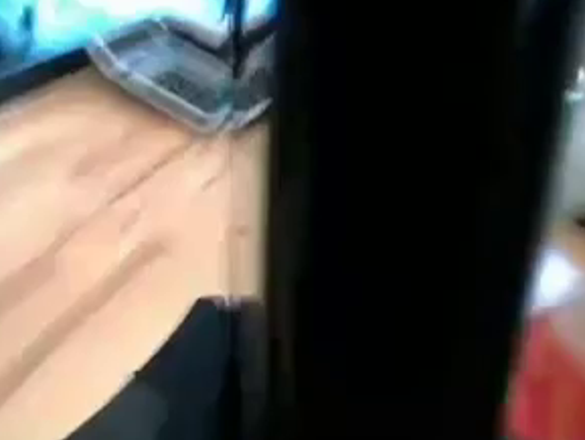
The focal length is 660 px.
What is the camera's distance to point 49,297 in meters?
0.38

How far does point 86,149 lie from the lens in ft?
1.73

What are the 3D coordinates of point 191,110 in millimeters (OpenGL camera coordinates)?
(-97, 102, -607)

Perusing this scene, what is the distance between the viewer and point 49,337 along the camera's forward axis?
0.35 meters

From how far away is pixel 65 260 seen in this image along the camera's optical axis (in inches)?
16.03

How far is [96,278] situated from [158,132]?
214mm

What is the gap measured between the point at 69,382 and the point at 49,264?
3.79 inches

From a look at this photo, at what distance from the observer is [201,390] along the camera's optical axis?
72mm

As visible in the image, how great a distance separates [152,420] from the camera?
6.4 centimetres

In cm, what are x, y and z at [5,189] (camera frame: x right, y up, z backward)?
(-20.8, 2.2, -44.7)

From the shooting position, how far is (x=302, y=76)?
0.143 ft

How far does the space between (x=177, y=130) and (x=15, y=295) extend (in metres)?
0.27

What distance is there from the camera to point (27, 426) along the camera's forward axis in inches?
11.92

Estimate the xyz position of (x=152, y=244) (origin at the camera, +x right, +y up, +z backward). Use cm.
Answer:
(-9.9, -1.7, -45.0)

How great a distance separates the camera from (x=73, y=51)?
2.067ft
